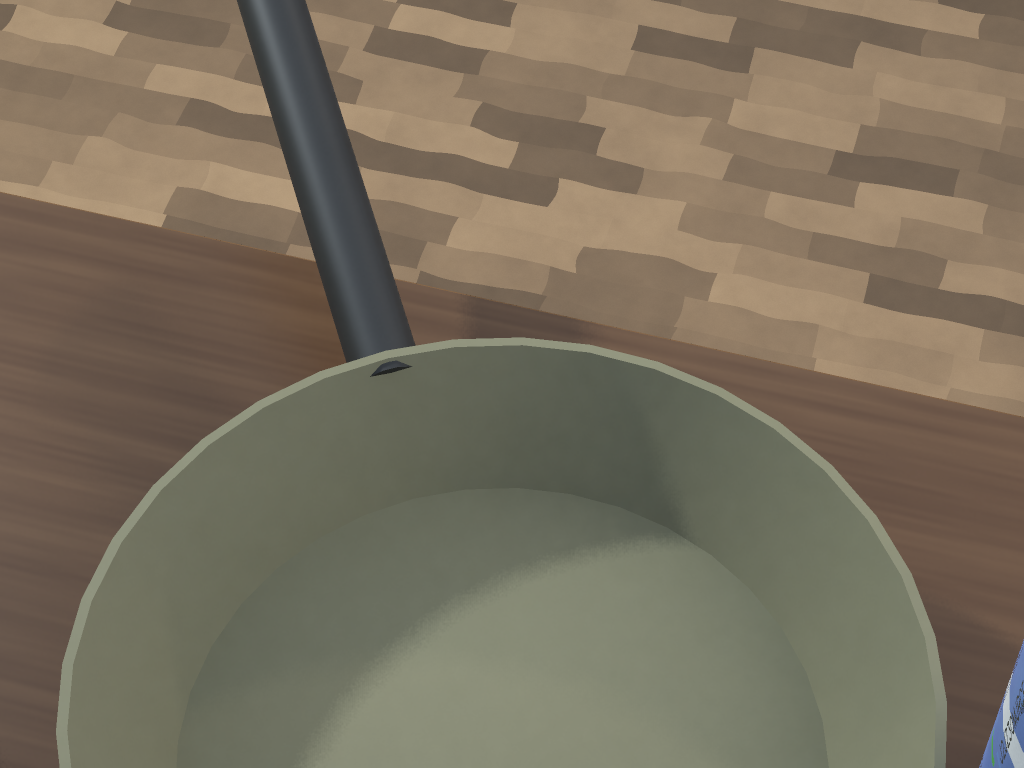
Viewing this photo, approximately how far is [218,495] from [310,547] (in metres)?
0.038

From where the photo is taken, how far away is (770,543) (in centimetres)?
67.7

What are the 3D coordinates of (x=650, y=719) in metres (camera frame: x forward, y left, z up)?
(0.658, -0.040, -0.097)

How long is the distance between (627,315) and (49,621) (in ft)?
3.484

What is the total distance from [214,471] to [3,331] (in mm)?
121

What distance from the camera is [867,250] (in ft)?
5.748

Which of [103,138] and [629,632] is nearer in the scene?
[629,632]

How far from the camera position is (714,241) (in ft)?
5.764

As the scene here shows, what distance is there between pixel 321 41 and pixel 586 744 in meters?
1.308

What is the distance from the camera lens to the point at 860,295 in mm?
1725

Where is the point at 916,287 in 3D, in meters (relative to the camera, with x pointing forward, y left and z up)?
(1.730, -0.307, 0.073)

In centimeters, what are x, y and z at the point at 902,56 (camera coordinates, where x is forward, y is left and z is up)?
(188.0, -32.2, 27.0)

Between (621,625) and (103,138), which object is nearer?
(621,625)

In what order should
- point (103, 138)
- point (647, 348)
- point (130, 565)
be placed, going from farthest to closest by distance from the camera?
1. point (103, 138)
2. point (647, 348)
3. point (130, 565)

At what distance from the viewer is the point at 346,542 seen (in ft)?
2.278

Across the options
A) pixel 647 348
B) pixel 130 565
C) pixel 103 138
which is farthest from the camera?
pixel 103 138

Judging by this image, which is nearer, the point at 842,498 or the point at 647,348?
the point at 842,498

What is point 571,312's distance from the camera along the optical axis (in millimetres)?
1714

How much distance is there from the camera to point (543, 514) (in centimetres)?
70.1

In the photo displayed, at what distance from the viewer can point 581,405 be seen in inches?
27.32

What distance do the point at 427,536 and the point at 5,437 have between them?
141 millimetres

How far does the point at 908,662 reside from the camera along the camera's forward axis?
63.0 cm

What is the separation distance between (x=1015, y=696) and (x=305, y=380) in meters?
0.236
